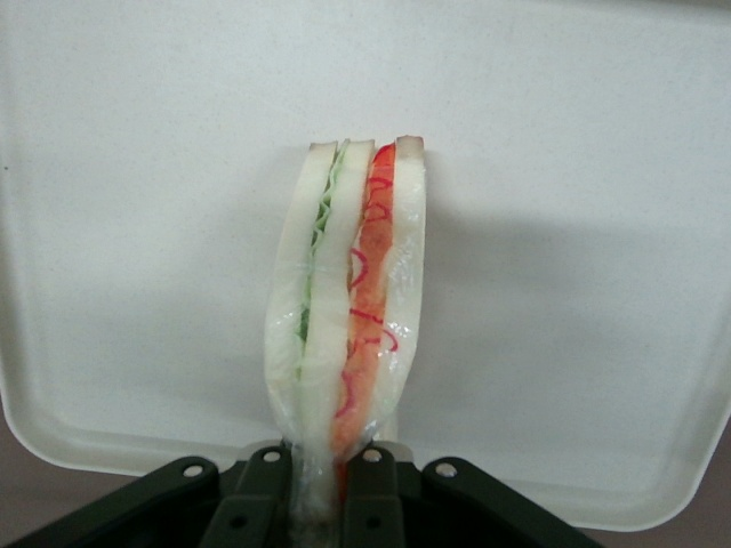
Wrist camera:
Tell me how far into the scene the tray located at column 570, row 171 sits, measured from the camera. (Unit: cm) 20
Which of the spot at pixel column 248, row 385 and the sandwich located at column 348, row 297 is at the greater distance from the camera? spot at pixel column 248, row 385
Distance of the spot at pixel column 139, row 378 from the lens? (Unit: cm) 24
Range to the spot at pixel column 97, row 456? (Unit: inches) 10
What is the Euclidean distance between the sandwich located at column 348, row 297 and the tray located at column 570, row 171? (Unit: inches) 5
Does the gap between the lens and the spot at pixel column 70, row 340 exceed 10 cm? yes
